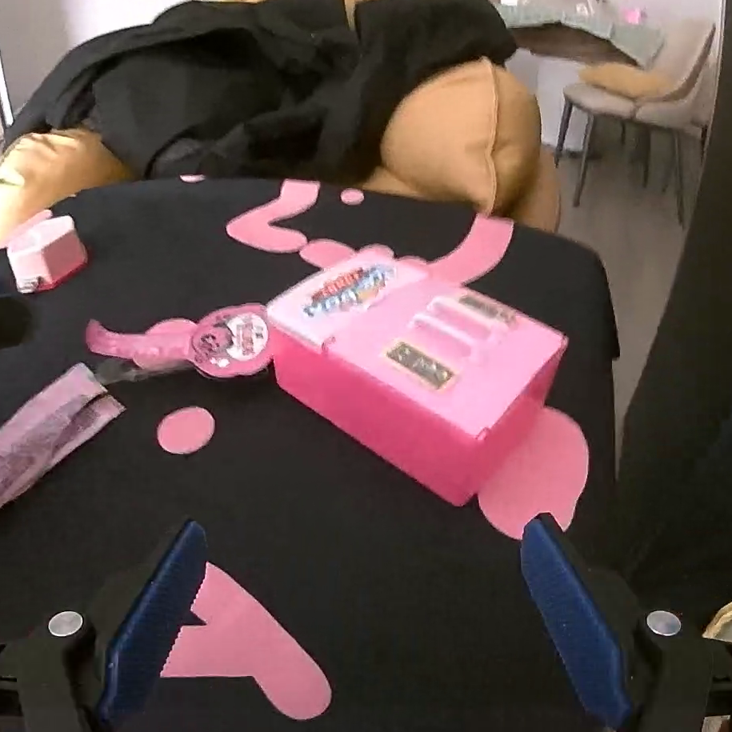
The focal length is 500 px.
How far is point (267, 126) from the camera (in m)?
0.46
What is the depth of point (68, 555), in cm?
16.7
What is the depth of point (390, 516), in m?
0.19
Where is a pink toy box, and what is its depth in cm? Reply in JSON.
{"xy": [422, 367], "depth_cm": 17.6}
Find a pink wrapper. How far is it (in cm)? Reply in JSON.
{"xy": [71, 410], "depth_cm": 20.5}
